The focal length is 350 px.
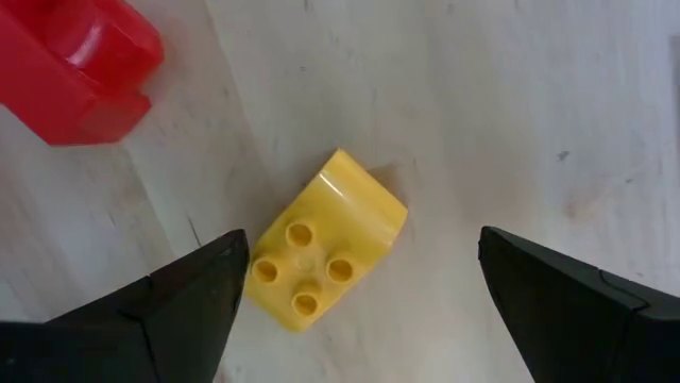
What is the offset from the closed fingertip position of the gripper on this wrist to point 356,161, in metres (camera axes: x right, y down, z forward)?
(-0.004, -0.028, 0.008)

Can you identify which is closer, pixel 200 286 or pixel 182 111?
pixel 200 286

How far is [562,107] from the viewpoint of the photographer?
109mm

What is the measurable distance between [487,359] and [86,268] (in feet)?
0.53

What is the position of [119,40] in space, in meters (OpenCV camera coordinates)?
(-0.058, -0.039, 0.091)

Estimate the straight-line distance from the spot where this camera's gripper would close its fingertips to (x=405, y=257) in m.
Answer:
0.02

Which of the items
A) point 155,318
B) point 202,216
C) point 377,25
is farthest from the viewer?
point 202,216

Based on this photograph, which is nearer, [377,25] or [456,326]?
[377,25]

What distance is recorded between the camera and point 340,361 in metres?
0.14

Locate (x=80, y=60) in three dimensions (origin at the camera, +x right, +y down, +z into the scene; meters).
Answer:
(-0.065, -0.033, 0.087)

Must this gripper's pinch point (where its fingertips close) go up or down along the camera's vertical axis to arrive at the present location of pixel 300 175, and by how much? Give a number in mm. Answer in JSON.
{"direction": "up", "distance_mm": 23}

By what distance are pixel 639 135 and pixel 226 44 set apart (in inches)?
5.28

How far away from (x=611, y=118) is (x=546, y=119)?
20 millimetres

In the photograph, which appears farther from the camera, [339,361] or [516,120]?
[339,361]

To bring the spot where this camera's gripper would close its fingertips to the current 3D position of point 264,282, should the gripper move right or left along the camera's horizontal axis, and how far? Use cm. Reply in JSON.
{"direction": "left", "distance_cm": 3.3}

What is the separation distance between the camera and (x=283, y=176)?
12.0 cm

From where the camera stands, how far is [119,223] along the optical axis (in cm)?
12.8

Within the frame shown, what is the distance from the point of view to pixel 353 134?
114mm

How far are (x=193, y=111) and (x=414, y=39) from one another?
7.5 centimetres

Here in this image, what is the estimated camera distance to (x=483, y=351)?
0.442ft

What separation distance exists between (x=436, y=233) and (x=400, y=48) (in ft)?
0.21

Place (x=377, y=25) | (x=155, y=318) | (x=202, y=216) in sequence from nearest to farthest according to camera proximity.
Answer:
(x=155, y=318) < (x=377, y=25) < (x=202, y=216)

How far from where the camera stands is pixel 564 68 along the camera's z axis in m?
0.10

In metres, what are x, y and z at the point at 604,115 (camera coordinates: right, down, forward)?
(0.084, -0.023, 0.108)

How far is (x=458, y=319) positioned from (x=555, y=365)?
0.184 ft

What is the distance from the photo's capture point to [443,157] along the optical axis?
115 mm

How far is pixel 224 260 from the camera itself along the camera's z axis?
8.8 cm
